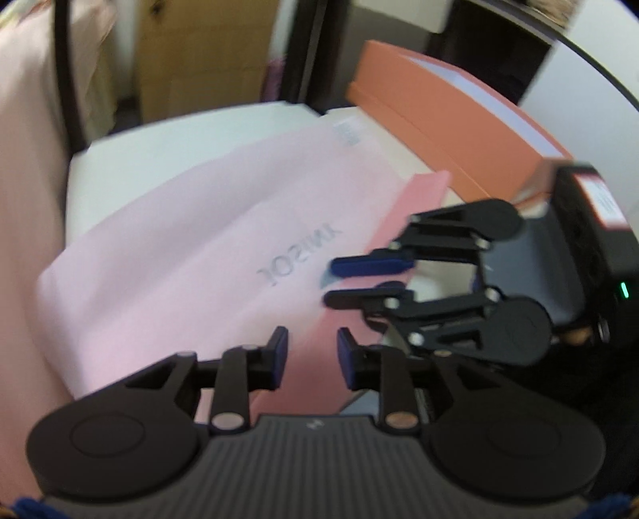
[request] Is the orange box at x=447, y=107 nearer than 20 centimeters to the camera or not? (Y/N)
[reply] N.
[request] Depth estimate for the spot at pixel x=499, y=287, please. Report lengths in cm.
[reply] Around 15.6 centimeters.
[request] How far into the scene is the white desk at x=167, y=144, counting from the camera? Report lengths in cm.
[reply] Around 30.2 centimeters.
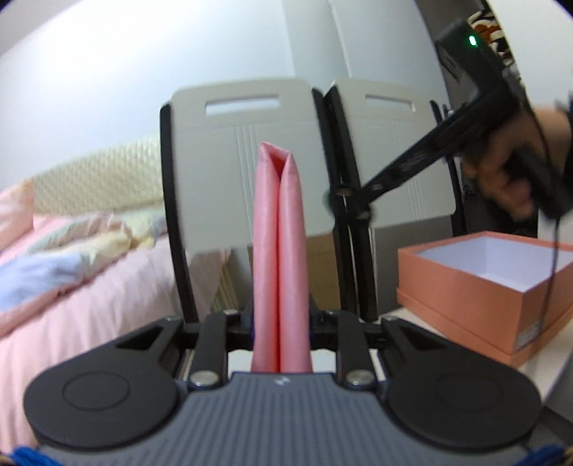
[request] Is the pink bed at x=89, y=286 nearer than 20 centimeters to the camera or not? (Y/N)
[reply] N.
[request] Depth estimate for the spot at pixel x=193, y=87, please. Report lengths in cm.
[reply] Around 47.2 centimeters.
[request] How far into the scene is the spot at pixel x=159, y=44, counting from the camera? Report lengths in cm.
[reply] Around 118.1 centimeters.
